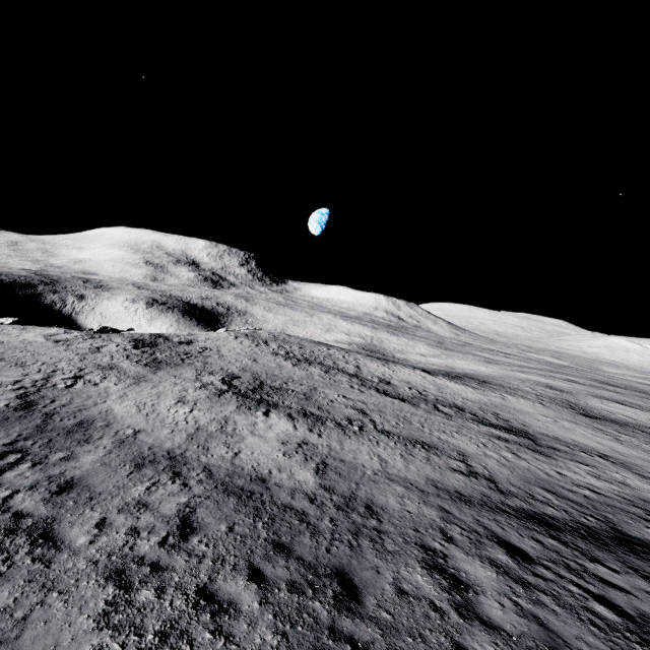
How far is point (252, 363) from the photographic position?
34000mm

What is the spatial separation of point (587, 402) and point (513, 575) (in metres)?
54.7

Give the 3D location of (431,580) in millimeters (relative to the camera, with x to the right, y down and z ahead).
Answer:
(2450, 5898, 7504)

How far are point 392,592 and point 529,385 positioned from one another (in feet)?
208

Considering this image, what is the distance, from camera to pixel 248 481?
37.5 ft

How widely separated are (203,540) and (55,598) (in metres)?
2.75

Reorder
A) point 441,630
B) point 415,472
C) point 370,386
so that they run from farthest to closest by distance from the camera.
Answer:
point 370,386 → point 415,472 → point 441,630

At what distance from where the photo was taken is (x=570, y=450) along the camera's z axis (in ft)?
76.2

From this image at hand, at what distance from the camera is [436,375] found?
48.2 m

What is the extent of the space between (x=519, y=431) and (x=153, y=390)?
27.8m

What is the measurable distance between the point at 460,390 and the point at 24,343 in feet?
143

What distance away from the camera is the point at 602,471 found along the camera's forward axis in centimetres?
1950

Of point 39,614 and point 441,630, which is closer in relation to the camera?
point 39,614

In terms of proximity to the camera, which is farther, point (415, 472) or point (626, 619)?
point (415, 472)

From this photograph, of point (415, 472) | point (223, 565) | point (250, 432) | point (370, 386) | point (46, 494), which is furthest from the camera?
point (370, 386)

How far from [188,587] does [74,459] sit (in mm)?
7535

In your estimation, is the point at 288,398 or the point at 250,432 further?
the point at 288,398

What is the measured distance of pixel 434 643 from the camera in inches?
226

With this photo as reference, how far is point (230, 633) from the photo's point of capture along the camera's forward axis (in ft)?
17.4

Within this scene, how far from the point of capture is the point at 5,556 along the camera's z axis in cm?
649

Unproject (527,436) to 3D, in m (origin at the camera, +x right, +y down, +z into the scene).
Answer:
(15.81, 8.68, 25.36)

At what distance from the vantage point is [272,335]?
56438 mm

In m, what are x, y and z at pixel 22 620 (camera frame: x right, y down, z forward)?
(-4.76, 4.65, 5.12)
